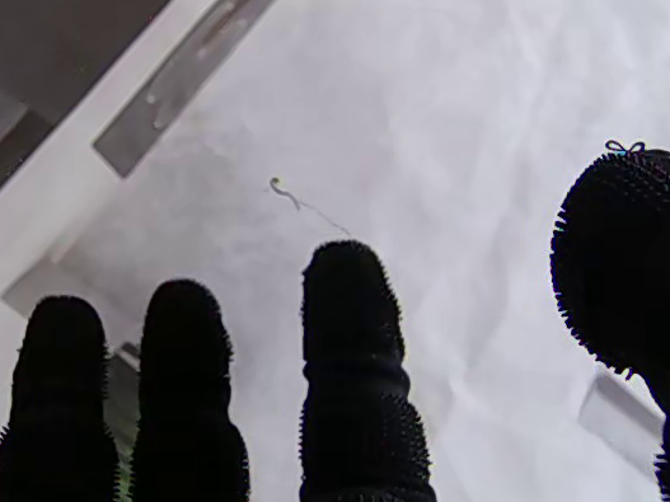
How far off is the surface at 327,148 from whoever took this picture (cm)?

53.1 centimeters

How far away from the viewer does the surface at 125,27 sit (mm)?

484 millimeters

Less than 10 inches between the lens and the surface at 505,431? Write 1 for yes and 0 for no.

0

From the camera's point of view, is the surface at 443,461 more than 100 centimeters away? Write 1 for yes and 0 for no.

0

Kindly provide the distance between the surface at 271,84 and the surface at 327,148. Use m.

0.064 meters

